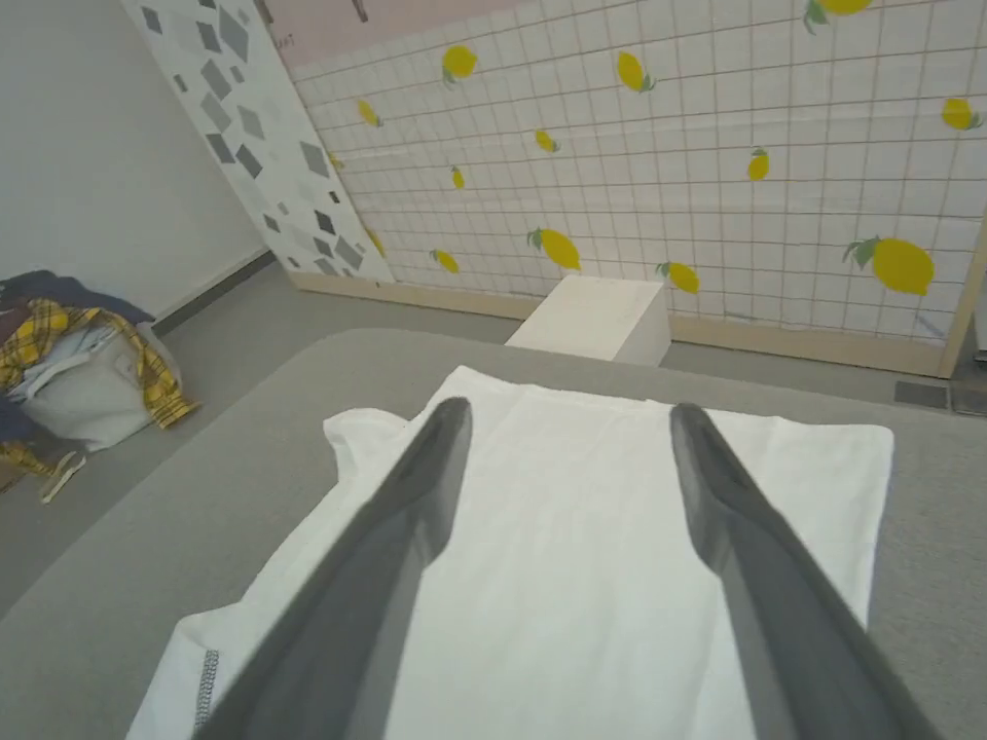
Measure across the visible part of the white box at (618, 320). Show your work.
Physical span ≈ 25.4 cm
Endpoints: (534, 312), (669, 325)
Span in the image = sqrt((669 - 534)^2 + (325 - 312)^2) = 136 px
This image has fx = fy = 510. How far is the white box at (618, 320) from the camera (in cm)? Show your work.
Depth = focal length * physical span / span in the image = 510 * 25.4 / 136 = 95.2 cm
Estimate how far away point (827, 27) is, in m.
0.574
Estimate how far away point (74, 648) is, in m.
0.363
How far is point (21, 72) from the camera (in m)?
1.299
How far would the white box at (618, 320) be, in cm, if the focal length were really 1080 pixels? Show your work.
Depth = focal length * physical span / span in the image = 1080 * 25.4 / 136 = 201.7 cm
